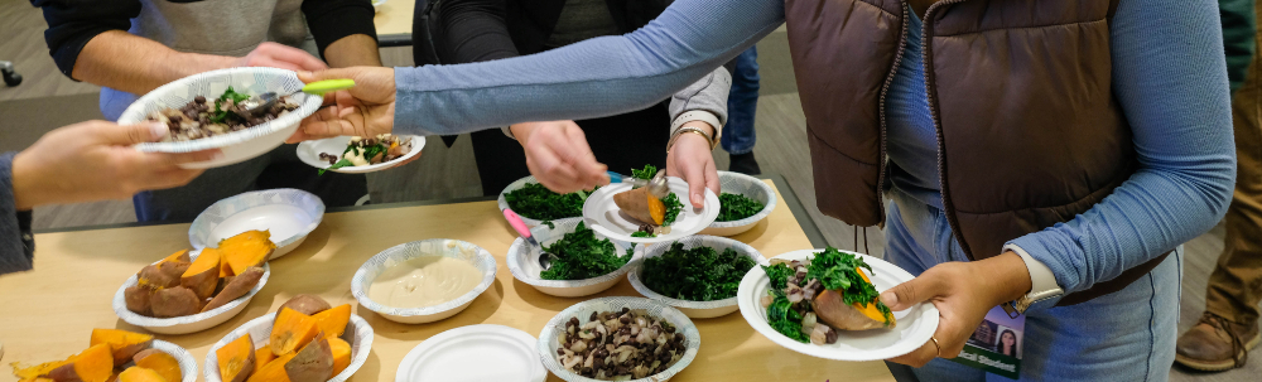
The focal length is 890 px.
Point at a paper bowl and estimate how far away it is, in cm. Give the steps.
Pixel: (212, 90)
Endpoints: (119, 122), (321, 102)
Apparent size = sqrt((321 - 119)^2 + (122 - 102)^2) = 203 px
True size: about 21.2 cm
Distance from the camera = focal length * true size / apparent size = 890 * 21.2 / 203 = 92.9 cm
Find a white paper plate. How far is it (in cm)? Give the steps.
Pixel: (847, 341)
Endpoints: (738, 303), (935, 328)
Apparent size = sqrt((935 - 738)^2 + (328 - 303)^2) = 199 px
True size: about 18.8 cm
Distance from the camera = focal length * true size / apparent size = 890 * 18.8 / 199 = 84.1 cm
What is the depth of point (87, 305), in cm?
106.1
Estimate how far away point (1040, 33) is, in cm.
73.1
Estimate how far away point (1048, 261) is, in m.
0.792
